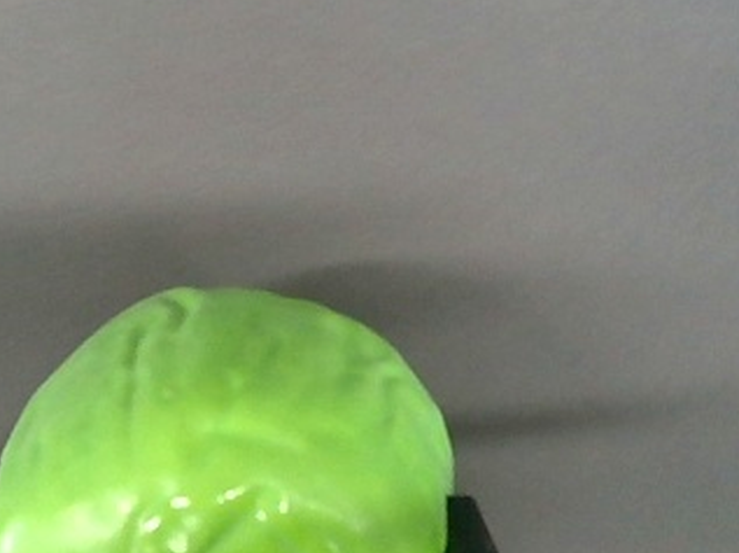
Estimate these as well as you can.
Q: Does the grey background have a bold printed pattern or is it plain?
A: Plain, with faint mottling
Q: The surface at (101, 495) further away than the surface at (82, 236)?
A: no
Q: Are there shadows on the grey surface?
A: Yes, there are.
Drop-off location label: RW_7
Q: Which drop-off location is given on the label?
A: The drop-off location is RW_7.
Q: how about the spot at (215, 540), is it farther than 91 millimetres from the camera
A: yes
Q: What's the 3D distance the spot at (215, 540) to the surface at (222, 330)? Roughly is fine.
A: 31 millimetres
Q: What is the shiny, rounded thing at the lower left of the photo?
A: It is a bright green, glossy, rounded object with a wrinkled surface, though exactly what it is isn't clear.
